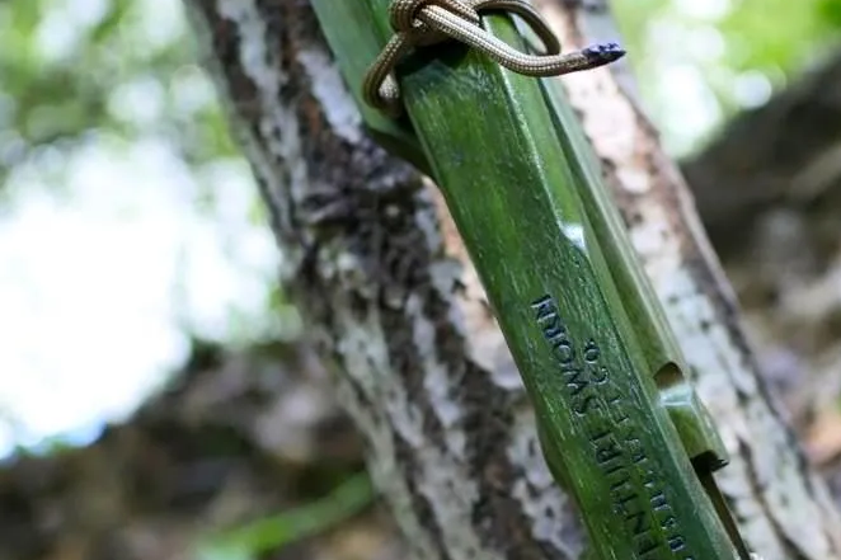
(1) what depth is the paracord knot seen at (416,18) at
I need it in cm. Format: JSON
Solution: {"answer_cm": 30.6}
